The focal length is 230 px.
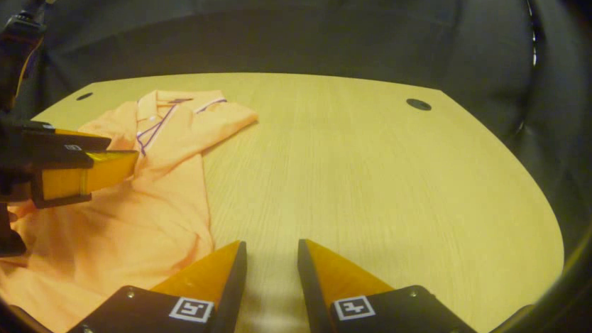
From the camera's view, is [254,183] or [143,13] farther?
[143,13]

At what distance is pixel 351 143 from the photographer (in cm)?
27.5

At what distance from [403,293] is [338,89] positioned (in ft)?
1.416

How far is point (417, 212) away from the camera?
0.620 ft

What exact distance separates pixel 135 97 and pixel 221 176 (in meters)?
0.365

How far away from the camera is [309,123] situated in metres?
0.308

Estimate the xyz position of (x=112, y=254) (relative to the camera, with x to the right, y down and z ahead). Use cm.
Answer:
(-14.2, 8.6, 12.5)

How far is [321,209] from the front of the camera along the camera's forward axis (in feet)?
0.631

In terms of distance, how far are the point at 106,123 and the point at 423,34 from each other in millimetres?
691

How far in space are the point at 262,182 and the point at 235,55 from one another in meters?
0.423

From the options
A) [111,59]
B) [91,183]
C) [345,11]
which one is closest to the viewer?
[91,183]

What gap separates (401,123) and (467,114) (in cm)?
22.9

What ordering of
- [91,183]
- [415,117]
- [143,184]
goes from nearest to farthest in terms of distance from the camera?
1. [91,183]
2. [143,184]
3. [415,117]

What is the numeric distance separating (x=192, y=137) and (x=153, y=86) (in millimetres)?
336

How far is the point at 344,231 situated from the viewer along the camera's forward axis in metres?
0.174

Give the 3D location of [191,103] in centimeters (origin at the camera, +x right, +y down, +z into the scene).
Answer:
(-17.1, -11.6, 33.3)

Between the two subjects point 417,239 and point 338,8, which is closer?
point 417,239

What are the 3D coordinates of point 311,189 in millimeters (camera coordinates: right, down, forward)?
(14, 25, 209)

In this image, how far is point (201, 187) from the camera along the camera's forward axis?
0.647 ft

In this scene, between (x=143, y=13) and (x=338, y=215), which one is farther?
(x=143, y=13)

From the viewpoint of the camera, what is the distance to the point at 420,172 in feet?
0.770

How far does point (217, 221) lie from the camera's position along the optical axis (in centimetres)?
17.4

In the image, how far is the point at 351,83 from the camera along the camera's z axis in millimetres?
464
